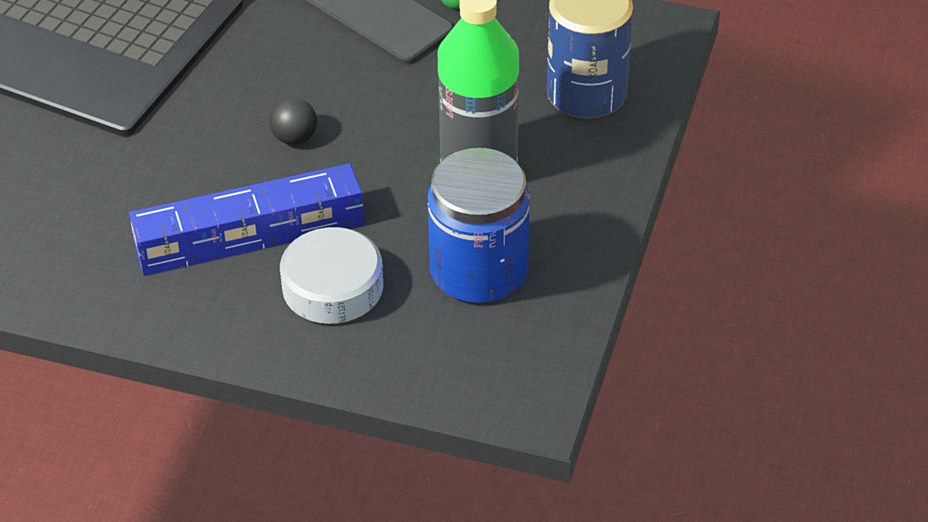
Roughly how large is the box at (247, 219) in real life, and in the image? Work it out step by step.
Physical span ≈ 19.6 cm
Edges: (135, 244), (361, 194)
Apparent span = √((361 - 135)² + (244 - 194)²) = 231 px
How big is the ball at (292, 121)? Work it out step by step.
Physical span ≈ 4.2 cm
Edges: (292, 97), (292, 144)
Apparent span = 144 - 97 = 47 px
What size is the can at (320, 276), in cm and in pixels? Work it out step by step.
Physical span ≈ 8.3 cm
Edges: (281, 278), (382, 273)
Apparent span = √((382 - 281)² + (278 - 273)²) = 101 px
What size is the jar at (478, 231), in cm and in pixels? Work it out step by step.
Physical span ≈ 12.9 cm
Edges: (478, 148), (478, 301)
Apparent span = 301 - 148 = 153 px
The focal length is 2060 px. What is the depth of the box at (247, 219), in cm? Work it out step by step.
Depth = focal length × physical span / apparent span = 2060 × 19.6 / 231 = 174.8 cm
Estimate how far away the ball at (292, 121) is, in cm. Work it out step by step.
Depth = focal length × physical span / apparent span = 2060 × 4.2 / 47 = 184.1 cm
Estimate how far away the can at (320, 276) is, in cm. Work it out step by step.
Depth = focal length × physical span / apparent span = 2060 × 8.3 / 101 = 169.3 cm
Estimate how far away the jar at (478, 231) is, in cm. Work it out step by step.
Depth = focal length × physical span / apparent span = 2060 × 12.9 / 153 = 173.7 cm
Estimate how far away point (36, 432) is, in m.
2.837
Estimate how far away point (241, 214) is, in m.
1.740
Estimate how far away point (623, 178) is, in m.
1.825
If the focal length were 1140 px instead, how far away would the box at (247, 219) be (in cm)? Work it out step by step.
Depth = focal length × physical span / apparent span = 1140 × 19.6 / 231 = 96.7 cm
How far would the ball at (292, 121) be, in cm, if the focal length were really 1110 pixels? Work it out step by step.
Depth = focal length × physical span / apparent span = 1110 × 4.2 / 47 = 99.2 cm
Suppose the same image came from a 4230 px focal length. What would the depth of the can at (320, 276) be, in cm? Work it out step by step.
Depth = focal length × physical span / apparent span = 4230 × 8.3 / 101 = 347.6 cm
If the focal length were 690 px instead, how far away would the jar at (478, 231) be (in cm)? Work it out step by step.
Depth = focal length × physical span / apparent span = 690 × 12.9 / 153 = 58.2 cm
